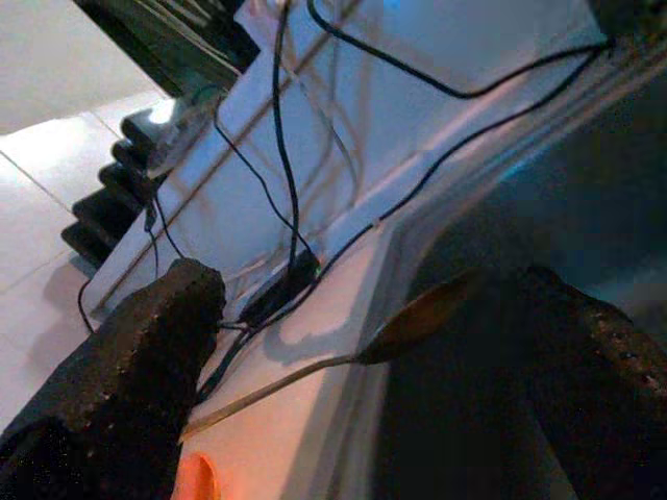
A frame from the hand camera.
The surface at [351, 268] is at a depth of 475 millimeters.
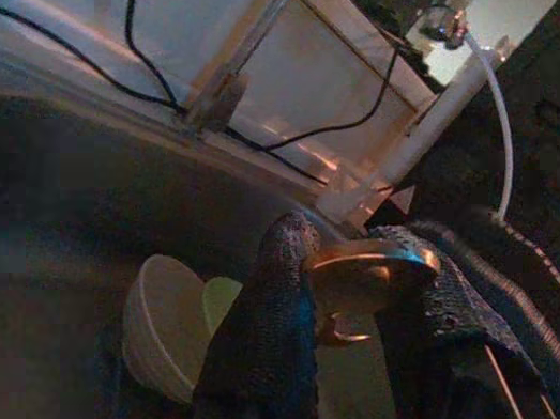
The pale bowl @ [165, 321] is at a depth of 423 millimeters.
